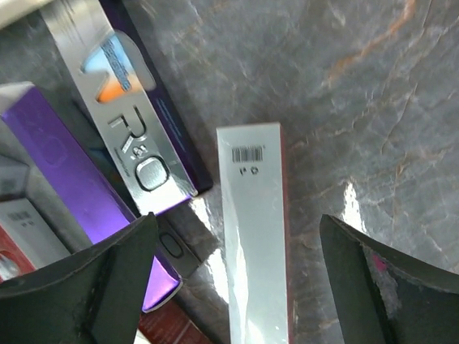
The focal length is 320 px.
1. What's the approach-axis offset to the purple carton seen at (x=96, y=205) from the fingertips? Round it.
About 5 cm, forward only.
2. Find the left/right offset of the purple carton seen at (x=96, y=205) relative to the tips of the gripper. Round it.
Roughly 10 cm to the left.
